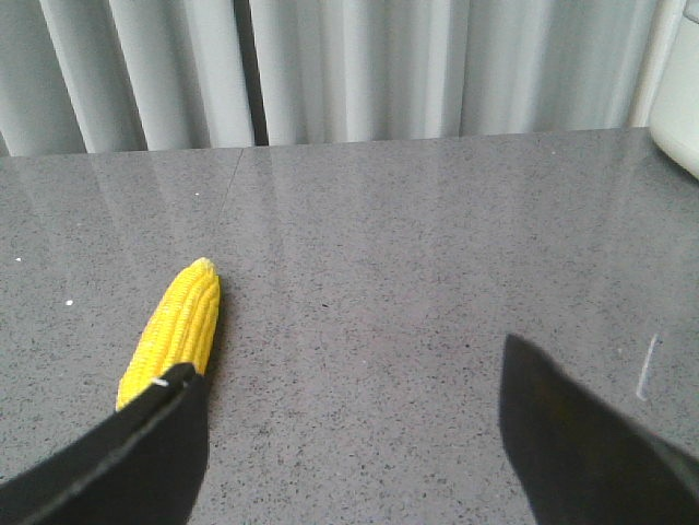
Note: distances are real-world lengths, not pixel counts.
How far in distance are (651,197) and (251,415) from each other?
1.603ft

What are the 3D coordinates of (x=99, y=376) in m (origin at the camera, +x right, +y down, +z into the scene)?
(-0.186, 0.096, 0.409)

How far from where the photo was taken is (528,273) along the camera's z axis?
1.618 feet

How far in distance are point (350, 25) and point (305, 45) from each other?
7.0 centimetres

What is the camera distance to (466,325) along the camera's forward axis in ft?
1.445

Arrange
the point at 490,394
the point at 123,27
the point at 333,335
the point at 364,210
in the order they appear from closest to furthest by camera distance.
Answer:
the point at 490,394 → the point at 333,335 → the point at 364,210 → the point at 123,27

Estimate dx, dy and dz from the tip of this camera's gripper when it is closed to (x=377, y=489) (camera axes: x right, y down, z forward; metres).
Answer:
(0.016, 0.112, 0.210)

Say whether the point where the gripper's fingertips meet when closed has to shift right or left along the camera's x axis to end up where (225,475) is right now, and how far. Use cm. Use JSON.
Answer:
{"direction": "left", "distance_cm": 7.8}

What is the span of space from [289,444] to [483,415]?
0.132 metres

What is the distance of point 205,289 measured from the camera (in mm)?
435

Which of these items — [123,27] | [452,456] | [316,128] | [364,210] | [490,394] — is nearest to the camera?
[452,456]

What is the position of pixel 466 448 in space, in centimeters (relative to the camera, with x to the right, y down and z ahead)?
(7.7, 12.7, 34.6)

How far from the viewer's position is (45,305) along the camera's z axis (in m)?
0.483

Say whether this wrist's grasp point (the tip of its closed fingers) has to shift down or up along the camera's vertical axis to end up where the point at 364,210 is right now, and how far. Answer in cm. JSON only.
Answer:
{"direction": "up", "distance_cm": 7.6}

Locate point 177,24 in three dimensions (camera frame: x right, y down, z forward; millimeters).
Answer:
(-219, -292, 705)

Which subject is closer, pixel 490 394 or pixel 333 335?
pixel 490 394

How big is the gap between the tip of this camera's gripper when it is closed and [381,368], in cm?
29.6

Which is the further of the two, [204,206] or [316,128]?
[316,128]

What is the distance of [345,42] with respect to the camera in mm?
694

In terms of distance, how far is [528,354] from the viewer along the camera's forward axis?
0.111 m

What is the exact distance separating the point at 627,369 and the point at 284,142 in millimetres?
542

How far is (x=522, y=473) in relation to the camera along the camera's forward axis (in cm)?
10.7

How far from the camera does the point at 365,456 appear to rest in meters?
0.345

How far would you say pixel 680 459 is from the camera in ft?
0.239

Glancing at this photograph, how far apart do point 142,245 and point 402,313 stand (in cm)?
28.7

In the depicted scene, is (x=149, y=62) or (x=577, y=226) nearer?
(x=577, y=226)

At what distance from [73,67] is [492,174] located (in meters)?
0.553
